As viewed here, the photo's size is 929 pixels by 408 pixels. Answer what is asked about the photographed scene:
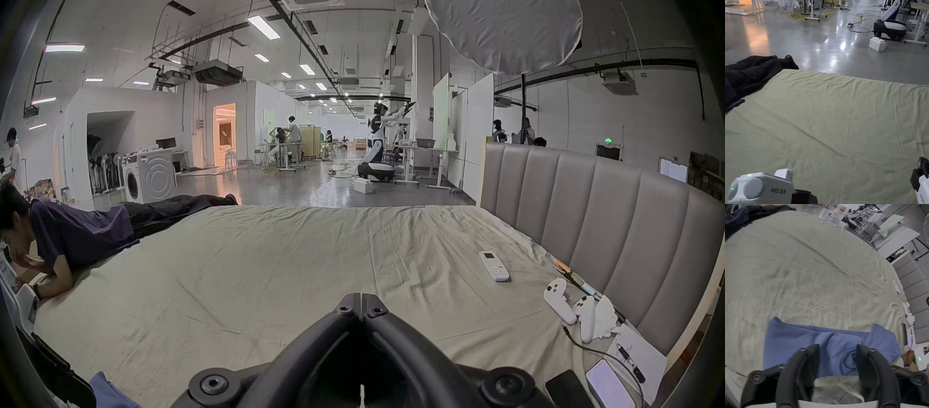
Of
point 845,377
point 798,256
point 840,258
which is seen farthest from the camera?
point 840,258

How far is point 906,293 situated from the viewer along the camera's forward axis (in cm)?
67.8

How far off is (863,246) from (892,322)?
2.235ft

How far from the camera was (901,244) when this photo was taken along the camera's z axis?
1.413 meters

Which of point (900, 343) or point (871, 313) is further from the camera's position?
point (900, 343)

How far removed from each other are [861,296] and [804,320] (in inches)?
9.52

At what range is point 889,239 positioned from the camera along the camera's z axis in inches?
77.66

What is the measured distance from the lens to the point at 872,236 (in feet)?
10.813

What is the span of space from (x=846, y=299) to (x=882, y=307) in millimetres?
240

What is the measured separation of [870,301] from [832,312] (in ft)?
0.661

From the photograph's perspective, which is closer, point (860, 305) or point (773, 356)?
point (773, 356)

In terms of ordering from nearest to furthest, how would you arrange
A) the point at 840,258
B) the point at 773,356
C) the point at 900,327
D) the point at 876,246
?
the point at 773,356 < the point at 840,258 < the point at 900,327 < the point at 876,246

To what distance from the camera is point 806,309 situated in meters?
0.211

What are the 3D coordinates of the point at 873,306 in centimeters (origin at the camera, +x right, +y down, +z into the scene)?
(20.5, 0.3, 33.8)

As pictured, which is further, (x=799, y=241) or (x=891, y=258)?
(x=891, y=258)

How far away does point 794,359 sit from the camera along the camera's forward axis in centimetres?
6.9

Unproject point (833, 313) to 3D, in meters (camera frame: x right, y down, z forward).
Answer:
(0.019, 0.021, 0.240)

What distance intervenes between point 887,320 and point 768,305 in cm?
48.3

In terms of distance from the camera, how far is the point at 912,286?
60.5cm

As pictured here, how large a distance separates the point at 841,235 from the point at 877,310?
1.978 ft

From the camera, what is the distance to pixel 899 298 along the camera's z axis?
0.572 meters

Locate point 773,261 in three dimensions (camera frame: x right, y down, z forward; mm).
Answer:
(-169, -134, 211)

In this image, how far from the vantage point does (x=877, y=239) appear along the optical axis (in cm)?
271.4
